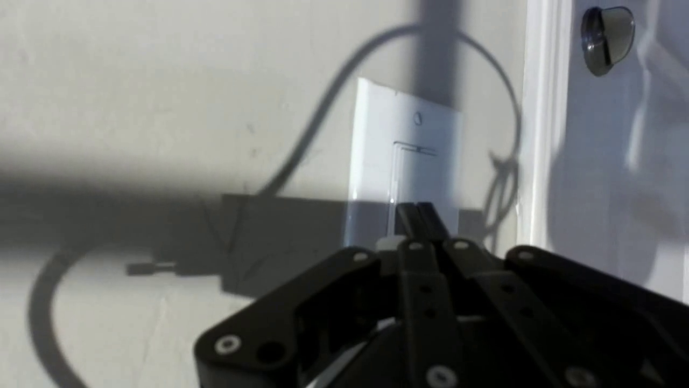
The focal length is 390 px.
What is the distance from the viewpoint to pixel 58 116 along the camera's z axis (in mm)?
125

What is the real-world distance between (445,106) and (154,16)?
151mm

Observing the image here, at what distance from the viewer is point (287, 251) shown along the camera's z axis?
170 millimetres

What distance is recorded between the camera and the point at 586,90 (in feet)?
1.166

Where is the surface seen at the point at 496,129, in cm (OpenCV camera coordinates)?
(9.7, -4.3, 25.7)

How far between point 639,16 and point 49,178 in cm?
54.9

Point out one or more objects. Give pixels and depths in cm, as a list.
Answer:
- rocker [422, 175]: 21.1 cm
- plate [374, 123]: 19.4 cm

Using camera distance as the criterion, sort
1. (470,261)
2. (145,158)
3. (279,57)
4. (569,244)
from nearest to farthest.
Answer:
(470,261) < (145,158) < (279,57) < (569,244)

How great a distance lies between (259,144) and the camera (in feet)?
0.533

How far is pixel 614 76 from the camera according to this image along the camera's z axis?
1.286ft

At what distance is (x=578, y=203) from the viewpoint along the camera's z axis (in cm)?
34.5

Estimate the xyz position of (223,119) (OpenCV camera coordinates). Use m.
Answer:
(-0.048, -0.029, 0.154)

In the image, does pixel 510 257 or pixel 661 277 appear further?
pixel 661 277

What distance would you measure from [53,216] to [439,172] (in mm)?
173

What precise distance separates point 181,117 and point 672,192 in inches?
23.28

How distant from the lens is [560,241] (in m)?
0.324

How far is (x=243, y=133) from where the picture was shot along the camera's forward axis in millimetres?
159

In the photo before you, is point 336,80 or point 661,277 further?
point 661,277
